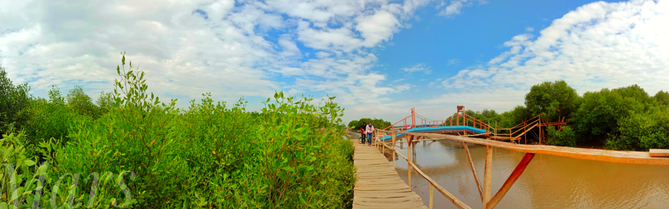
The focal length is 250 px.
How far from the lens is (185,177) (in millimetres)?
2832

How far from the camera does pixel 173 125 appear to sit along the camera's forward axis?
2.65 m

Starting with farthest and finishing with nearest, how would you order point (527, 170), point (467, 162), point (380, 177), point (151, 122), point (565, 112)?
point (565, 112) → point (467, 162) → point (527, 170) → point (380, 177) → point (151, 122)

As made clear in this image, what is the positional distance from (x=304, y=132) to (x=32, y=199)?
1657mm

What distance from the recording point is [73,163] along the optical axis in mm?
2213

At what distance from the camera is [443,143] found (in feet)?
119

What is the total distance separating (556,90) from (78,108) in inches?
1587

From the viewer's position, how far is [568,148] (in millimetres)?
2791

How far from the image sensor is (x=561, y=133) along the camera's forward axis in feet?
77.3

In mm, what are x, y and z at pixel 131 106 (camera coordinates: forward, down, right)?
(2426, 18, -1949)

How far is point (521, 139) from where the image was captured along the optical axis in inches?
1220

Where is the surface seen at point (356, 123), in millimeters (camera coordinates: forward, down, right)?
(44938, 3392, 3949)

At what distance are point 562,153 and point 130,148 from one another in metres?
4.02

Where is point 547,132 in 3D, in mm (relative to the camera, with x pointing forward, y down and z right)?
(27250, 3071, 22963)

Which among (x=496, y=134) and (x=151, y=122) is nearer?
(x=151, y=122)

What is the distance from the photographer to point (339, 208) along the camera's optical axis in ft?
16.5

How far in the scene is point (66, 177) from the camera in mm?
2234

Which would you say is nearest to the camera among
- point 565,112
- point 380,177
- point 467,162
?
point 380,177

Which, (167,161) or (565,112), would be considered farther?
(565,112)

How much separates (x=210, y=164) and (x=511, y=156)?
80.7ft

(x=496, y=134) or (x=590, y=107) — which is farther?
(x=496, y=134)

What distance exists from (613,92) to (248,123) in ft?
107

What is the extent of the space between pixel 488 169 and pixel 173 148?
13.3 ft
